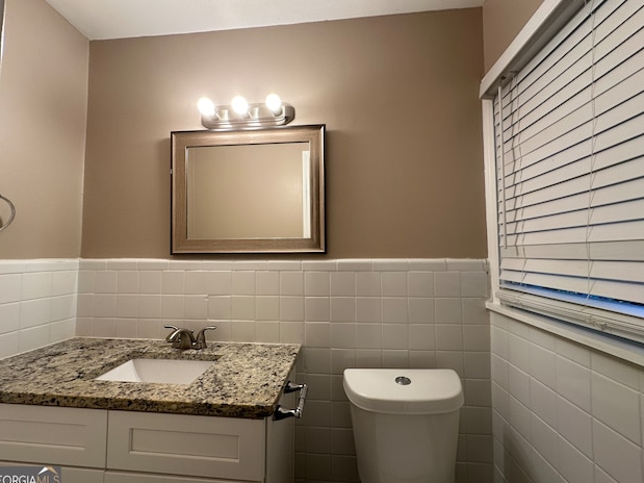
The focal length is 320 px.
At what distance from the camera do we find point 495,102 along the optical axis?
1.33 metres

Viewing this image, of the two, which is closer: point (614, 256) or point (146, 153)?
point (614, 256)

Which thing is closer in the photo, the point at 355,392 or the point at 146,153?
the point at 355,392

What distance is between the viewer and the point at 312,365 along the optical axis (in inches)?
54.1

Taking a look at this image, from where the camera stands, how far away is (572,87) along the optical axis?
0.90 metres

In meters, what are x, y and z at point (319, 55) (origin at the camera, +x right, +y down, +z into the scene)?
(-0.01, -0.85, 1.46)

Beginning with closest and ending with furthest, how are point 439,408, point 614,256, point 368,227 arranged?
point 614,256, point 439,408, point 368,227

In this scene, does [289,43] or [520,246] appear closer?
[520,246]

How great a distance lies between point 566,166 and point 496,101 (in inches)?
20.8

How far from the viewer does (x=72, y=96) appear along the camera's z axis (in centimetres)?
147

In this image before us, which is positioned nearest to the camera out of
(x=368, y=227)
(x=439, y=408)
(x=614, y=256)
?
(x=614, y=256)

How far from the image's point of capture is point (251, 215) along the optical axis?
1.42 metres

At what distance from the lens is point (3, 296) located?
1185 mm

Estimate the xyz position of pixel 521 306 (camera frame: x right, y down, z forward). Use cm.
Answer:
(70, 23, 112)

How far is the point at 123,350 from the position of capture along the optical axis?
1.30 m

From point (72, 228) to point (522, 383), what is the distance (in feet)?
6.49

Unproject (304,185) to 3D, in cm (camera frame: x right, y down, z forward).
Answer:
(-8, -25, 140)

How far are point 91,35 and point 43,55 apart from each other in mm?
304

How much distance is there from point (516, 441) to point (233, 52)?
2.00 meters

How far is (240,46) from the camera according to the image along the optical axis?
149 cm

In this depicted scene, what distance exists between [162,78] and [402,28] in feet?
3.75

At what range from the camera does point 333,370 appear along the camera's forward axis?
1.37 metres

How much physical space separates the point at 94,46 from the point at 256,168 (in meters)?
1.06
